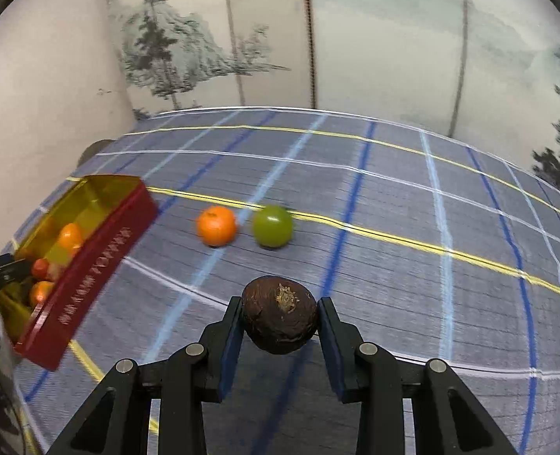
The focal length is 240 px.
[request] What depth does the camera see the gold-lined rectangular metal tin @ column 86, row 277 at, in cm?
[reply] Roughly 16.8 centimetres.
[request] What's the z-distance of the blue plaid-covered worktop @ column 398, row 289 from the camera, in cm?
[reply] Roughly 16.9 centimetres.
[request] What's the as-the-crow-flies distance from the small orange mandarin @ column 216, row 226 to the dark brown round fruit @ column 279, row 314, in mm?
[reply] Roughly 124 millimetres.
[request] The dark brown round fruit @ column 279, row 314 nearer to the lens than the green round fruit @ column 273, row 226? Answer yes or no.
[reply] Yes.
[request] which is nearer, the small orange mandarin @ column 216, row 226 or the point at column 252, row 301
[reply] The point at column 252, row 301.
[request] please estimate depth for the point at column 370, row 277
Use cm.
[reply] Roughly 18.0 centimetres.
